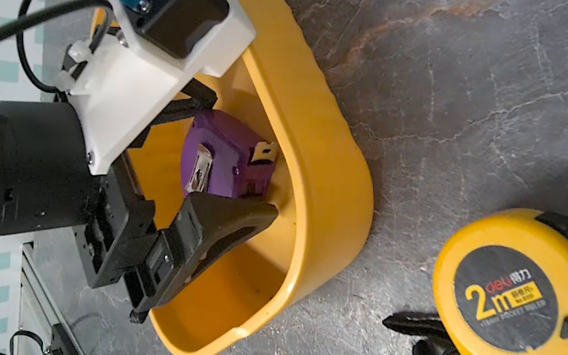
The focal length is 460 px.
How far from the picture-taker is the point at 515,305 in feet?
0.535

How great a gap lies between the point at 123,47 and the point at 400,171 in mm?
139

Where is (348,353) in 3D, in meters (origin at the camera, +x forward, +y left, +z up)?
(0.255, -0.035, -0.090)

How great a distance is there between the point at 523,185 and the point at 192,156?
0.618 ft

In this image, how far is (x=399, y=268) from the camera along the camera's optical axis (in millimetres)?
228

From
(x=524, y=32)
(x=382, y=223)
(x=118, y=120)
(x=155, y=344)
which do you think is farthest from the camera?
(x=155, y=344)

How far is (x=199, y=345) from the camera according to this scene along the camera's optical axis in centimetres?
25.7

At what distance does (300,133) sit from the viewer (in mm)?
201

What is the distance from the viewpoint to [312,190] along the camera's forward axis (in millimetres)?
193

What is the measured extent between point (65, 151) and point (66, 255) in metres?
0.464

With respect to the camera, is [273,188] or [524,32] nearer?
[524,32]

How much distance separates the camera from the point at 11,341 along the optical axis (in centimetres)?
84.3

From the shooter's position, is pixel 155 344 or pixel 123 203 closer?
pixel 123 203

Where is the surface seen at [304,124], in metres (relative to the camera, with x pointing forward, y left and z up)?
(0.207, -0.009, 0.023)

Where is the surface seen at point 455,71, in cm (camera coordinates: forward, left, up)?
(20.1, -7.6, 4.4)

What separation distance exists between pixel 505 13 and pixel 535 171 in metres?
0.060

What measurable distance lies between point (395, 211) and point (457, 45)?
7.8 cm

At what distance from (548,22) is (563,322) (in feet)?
0.335

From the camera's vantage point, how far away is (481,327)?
0.173 meters

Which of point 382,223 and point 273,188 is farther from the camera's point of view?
point 273,188

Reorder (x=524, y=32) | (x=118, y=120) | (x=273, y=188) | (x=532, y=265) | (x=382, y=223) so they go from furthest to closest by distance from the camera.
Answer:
(x=273, y=188) > (x=382, y=223) > (x=118, y=120) > (x=524, y=32) > (x=532, y=265)

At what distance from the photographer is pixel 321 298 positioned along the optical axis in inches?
10.58

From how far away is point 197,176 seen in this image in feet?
0.936
